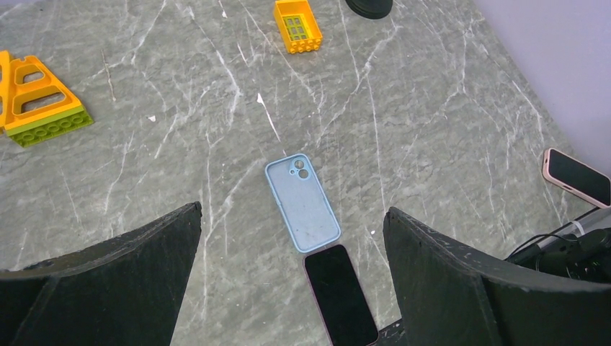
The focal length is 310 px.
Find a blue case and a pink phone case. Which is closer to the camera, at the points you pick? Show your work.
Blue case: at (302, 202), depth ≈ 49.4 cm
Pink phone case: at (563, 185), depth ≈ 61.4 cm
Comparison: 49.4 < 61.4
Answer: blue case
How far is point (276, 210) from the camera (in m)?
0.48
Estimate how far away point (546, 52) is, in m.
0.68
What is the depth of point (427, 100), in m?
0.62
